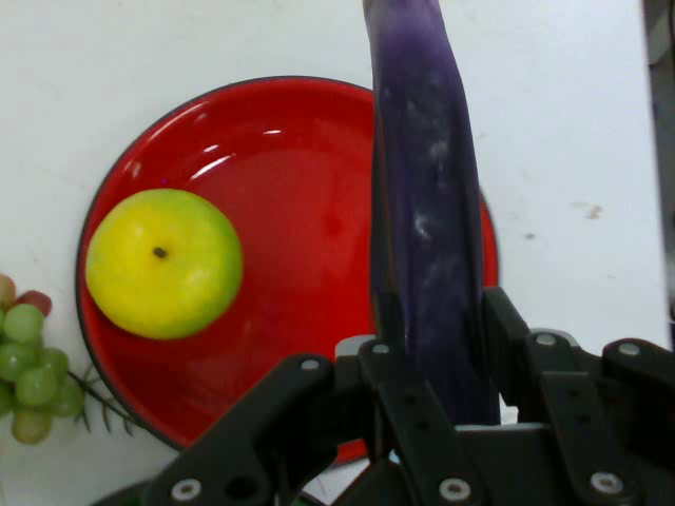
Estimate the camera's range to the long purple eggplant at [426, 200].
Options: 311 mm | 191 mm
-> 191 mm
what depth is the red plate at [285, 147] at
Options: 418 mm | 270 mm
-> 418 mm
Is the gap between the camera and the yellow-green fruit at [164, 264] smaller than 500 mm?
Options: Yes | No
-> Yes
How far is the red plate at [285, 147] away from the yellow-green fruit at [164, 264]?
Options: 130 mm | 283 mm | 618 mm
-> 130 mm
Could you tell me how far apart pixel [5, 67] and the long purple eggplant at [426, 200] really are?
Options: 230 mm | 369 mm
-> 369 mm
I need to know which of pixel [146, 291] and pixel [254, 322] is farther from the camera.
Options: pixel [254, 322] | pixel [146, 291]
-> pixel [254, 322]
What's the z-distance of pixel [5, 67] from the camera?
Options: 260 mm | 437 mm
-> 437 mm
